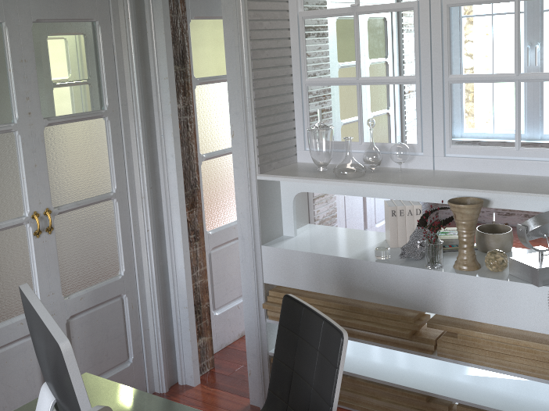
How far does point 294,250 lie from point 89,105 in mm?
1195

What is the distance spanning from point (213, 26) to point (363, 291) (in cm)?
183

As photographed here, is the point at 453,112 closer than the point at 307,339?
No

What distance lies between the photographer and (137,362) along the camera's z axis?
3.69m

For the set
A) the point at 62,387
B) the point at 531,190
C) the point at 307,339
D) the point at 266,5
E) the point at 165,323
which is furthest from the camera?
the point at 165,323

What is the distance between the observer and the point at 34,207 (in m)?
3.08

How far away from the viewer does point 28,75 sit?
298 centimetres

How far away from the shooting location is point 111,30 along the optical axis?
10.9 ft

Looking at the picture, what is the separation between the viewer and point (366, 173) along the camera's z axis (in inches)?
123

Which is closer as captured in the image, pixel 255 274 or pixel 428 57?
pixel 428 57

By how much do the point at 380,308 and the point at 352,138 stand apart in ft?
2.50

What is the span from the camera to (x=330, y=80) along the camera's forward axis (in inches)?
130

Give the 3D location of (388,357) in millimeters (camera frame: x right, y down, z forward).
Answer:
(539, 718, 3340)

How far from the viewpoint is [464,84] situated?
2.96m

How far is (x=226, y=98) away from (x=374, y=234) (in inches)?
52.0

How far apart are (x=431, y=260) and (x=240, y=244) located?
98cm

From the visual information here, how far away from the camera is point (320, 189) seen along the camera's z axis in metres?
3.31

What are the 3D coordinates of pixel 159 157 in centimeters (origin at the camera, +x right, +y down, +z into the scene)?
(-59, -25, 358)

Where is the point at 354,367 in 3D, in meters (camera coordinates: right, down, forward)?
(0.37, 0.75, 3.26)

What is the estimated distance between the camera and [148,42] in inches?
136

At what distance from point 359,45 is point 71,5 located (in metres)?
1.34

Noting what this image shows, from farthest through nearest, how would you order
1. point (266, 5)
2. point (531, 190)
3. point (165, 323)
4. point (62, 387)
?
1. point (165, 323)
2. point (266, 5)
3. point (531, 190)
4. point (62, 387)
